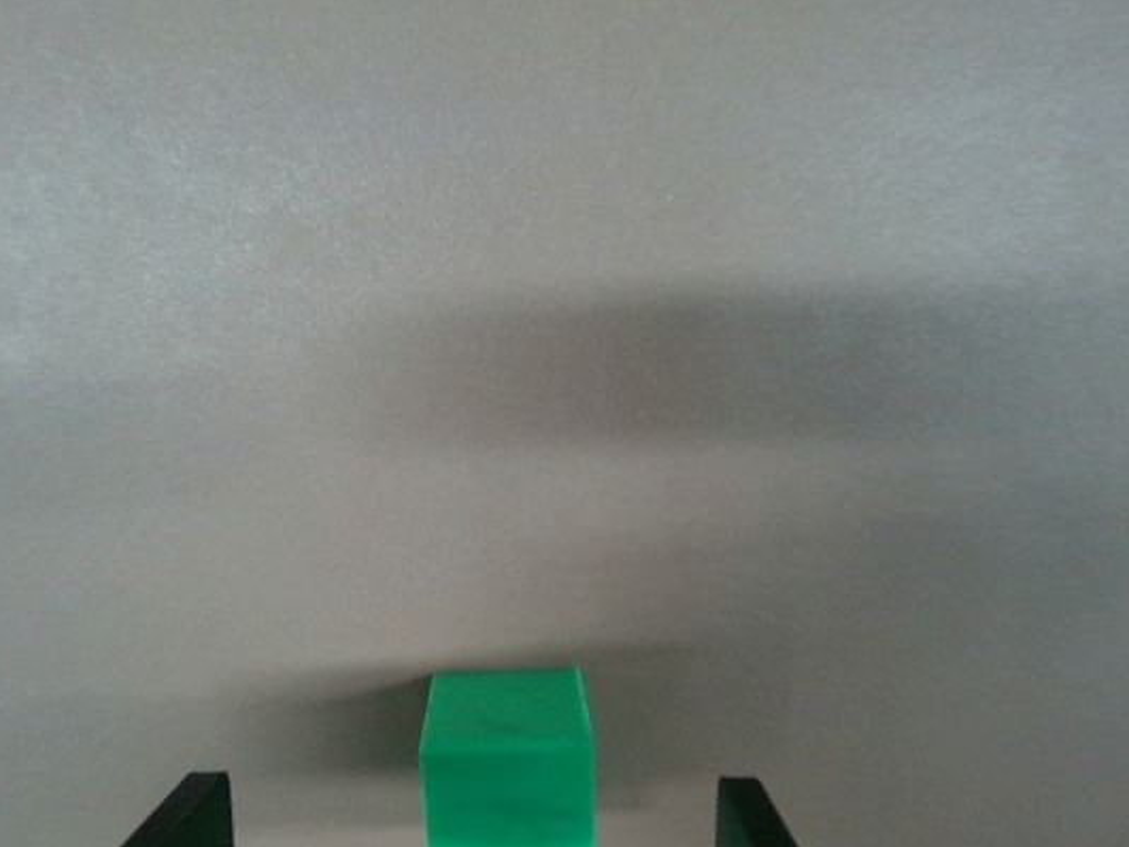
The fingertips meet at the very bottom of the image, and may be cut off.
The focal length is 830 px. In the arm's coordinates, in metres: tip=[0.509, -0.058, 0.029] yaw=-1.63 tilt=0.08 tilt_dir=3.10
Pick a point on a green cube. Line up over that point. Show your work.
Green cube: at (509, 758)
Going straight down, the gripper lands at: (475, 829)
Gap right in the image ≈ 0.007 m
Gap up in the image ≈ 0.017 m
Image right, in the arm's axes = (cos(yaw), sin(yaw)) = (cos(-1.63), sin(-1.63)) = (-0.059, -0.998)
Image up, in the arm's axes = (-sin(yaw), cos(yaw)) = (0.998, -0.059)
Move = gap right × image right + gap up × image up = 0.007 × (-0.059, -0.998) + 0.017 × (0.998, -0.059) = (0.017, -0.008) m
Goal = tip + move = (0.509, -0.058) + (0.017, -0.008) = (0.526, -0.066) m
Distance to move = √(0.017² + (-0.008)²) = 0.019 m
Lined up to begin with (within 0.02 m)? 0.019 < 0.02, so yes
